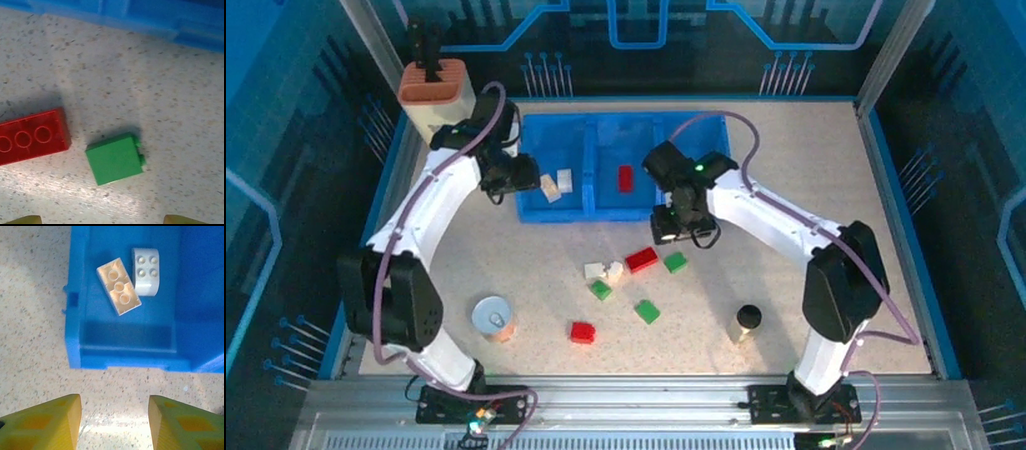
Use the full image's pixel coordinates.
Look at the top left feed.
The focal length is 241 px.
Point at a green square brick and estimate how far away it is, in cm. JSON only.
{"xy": [114, 159], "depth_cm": 18.6}
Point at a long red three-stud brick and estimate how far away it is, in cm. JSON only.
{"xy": [24, 137], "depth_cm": 18.0}
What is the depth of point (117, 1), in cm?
11.5
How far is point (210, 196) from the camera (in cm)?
20.6
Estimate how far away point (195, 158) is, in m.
0.20
